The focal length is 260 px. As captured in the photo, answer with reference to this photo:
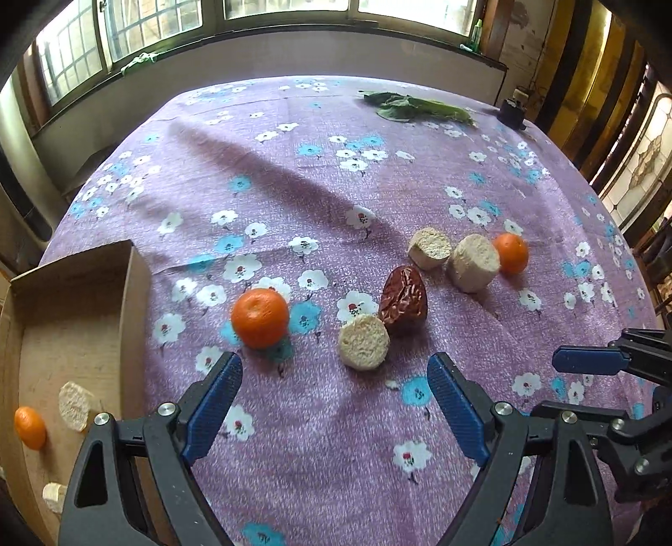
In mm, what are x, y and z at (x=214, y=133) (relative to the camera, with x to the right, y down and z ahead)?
(-143, -177, 244)

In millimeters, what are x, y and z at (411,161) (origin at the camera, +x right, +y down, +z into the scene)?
(83, -133, 250)

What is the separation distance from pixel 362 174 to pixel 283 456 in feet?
0.78

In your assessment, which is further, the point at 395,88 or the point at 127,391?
the point at 395,88

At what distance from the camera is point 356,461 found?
0.377 ft

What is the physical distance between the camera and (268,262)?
0.579 feet

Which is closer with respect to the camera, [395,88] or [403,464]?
[403,464]

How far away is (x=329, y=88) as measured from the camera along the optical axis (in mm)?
370

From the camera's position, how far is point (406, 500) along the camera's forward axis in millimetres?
102

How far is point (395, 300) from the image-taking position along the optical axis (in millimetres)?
144

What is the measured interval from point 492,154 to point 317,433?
399 mm

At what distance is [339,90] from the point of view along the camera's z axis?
366 mm

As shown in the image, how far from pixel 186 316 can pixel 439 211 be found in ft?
0.73

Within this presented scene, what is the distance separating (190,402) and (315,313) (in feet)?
0.32

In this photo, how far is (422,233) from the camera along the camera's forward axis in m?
0.17

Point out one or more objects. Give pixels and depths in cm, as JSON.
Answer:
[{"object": "red date", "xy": [404, 300], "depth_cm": 14.1}, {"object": "bench", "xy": [261, 168], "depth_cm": 21.1}, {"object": "cardboard box", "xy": [139, 269], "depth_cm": 14.2}]

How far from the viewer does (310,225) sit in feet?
0.64

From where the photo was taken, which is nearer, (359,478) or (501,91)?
(359,478)
